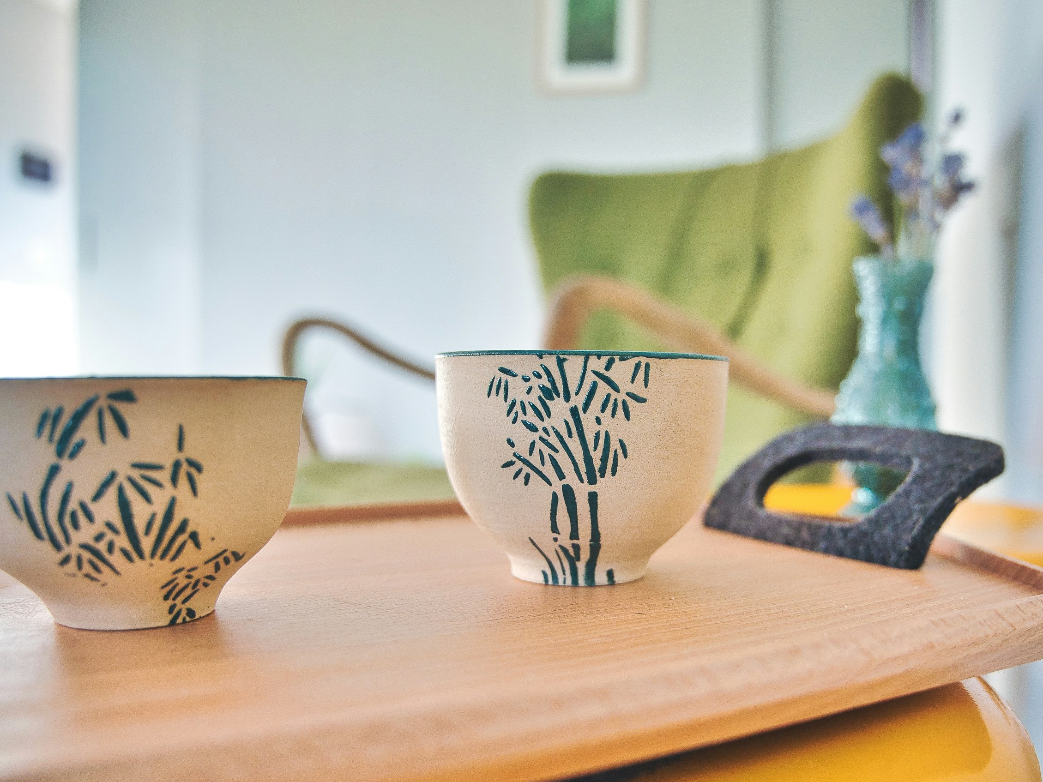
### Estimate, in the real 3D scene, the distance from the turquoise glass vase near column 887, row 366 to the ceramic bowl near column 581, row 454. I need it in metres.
~0.44 m

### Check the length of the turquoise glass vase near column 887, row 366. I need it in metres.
~0.19 m

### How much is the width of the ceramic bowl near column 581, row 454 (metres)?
~0.09 m

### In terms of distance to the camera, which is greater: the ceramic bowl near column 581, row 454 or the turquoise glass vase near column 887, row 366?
the turquoise glass vase

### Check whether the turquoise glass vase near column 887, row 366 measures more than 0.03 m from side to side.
yes

